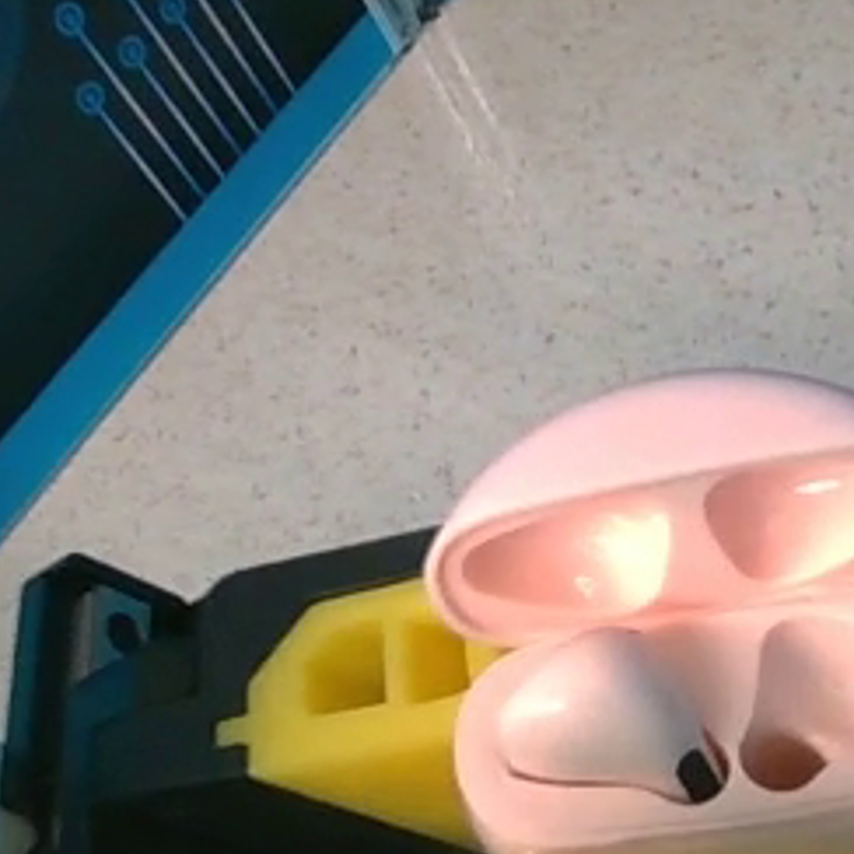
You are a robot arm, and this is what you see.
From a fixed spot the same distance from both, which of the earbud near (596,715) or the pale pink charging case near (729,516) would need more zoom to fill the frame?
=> the earbud
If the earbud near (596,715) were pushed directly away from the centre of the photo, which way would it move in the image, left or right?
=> right
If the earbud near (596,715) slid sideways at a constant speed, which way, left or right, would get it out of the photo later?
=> left
